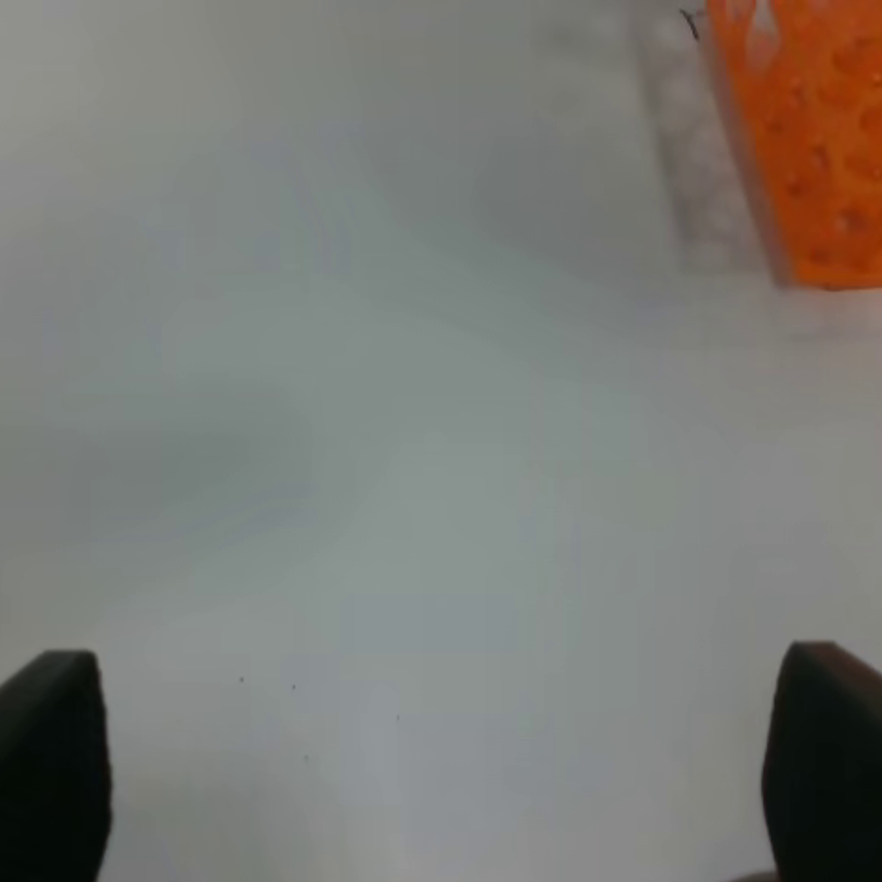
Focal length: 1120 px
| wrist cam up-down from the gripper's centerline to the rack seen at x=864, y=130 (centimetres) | 2.1 up |
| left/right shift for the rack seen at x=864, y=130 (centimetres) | 16.5 right |
